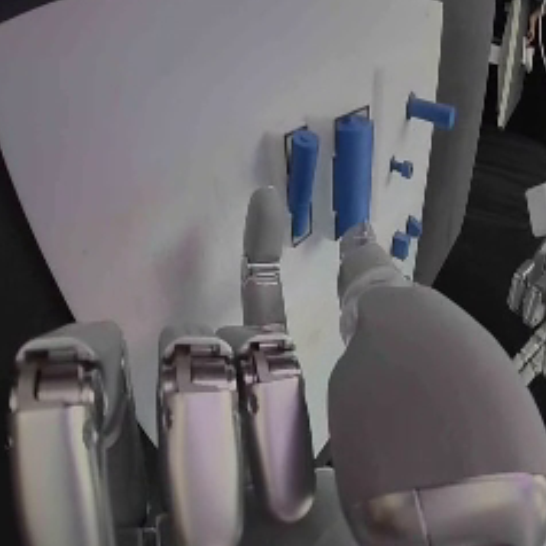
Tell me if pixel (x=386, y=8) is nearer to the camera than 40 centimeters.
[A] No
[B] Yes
[B]
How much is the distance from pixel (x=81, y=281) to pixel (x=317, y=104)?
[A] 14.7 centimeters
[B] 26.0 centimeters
[A]
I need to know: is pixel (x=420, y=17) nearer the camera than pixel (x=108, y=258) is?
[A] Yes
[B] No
[B]
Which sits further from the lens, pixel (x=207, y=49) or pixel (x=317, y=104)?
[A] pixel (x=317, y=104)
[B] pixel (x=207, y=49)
[A]
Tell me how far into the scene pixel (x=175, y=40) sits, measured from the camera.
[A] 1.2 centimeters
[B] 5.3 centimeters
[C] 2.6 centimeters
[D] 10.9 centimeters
[D]
